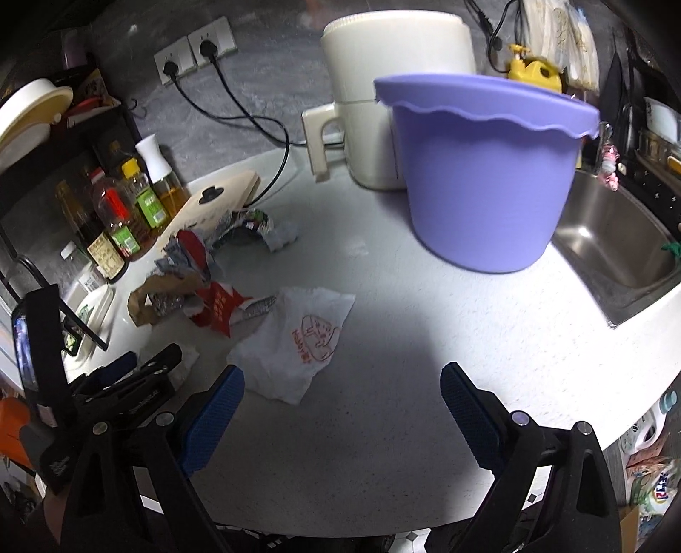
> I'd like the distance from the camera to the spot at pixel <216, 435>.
approx. 78mm
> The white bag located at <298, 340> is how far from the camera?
approx. 208mm
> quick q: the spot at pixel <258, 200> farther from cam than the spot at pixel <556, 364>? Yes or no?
yes
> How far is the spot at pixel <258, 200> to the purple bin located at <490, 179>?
approx. 392mm
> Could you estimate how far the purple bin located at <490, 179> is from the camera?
approx. 141mm
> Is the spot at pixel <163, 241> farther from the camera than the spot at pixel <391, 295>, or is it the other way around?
the spot at pixel <163, 241>
